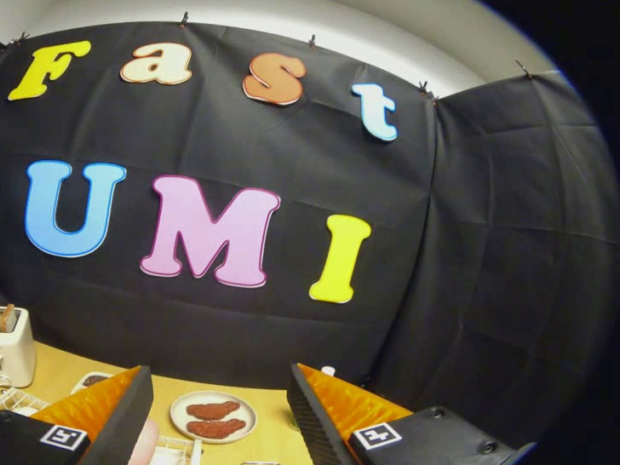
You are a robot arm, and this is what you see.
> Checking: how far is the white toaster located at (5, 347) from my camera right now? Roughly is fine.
The scene depth at the white toaster located at (5, 347) is 25 centimetres.
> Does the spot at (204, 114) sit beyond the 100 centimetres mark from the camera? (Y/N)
N
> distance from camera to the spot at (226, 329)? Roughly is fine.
The spot at (226, 329) has a depth from the camera of 73 centimetres.
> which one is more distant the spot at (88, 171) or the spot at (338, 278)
In terms of distance to the camera, between the spot at (88, 171) and the spot at (338, 278) the larger belongs to the spot at (338, 278).
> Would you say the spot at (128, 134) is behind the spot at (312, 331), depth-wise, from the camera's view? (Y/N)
N
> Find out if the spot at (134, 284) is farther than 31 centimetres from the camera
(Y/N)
Y
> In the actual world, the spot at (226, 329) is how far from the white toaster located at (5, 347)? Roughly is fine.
The segment joining the spot at (226, 329) and the white toaster located at (5, 347) has a length of 60 centimetres.
